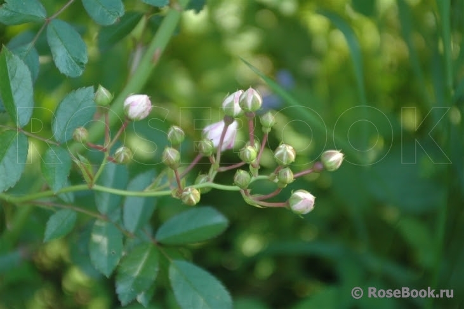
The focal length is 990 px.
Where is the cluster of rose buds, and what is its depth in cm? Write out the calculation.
Pixel: (219, 145)
Edges: (79, 128), (338, 168)
Apparent size = sqrt((338 - 79)^2 + (168 - 128)^2) = 262 px
True size ≈ 10.7 cm
Depth = focal length * true size / apparent size = 990 * 10.7 / 262 = 40.4 cm
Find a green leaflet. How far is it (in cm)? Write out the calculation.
Pixel: (66, 48)
Edges: (54, 19), (79, 75)
Apparent size = sqrt((79 - 54)^2 + (75 - 19)^2) = 61 px
True size ≈ 2.6 cm
Depth = focal length * true size / apparent size = 990 * 2.6 / 61 = 42.2 cm
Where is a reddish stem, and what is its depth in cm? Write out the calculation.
Pixel: (221, 142)
Edges: (218, 163), (226, 122)
Apparent size = sqrt((226 - 218)^2 + (163 - 122)^2) = 42 px
True size ≈ 1.7 cm
Depth = focal length * true size / apparent size = 990 * 1.7 / 42 = 40.1 cm
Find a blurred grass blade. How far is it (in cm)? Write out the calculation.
Pixel: (306, 114)
Edges: (240, 58), (360, 161)
Apparent size = sqrt((360 - 240)^2 + (161 - 58)^2) = 158 px
True size ≈ 8.2 cm
Depth = focal length * true size / apparent size = 990 * 8.2 / 158 = 51.4 cm
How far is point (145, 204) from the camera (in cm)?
46.4
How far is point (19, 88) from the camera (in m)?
0.393
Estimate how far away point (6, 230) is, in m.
0.525
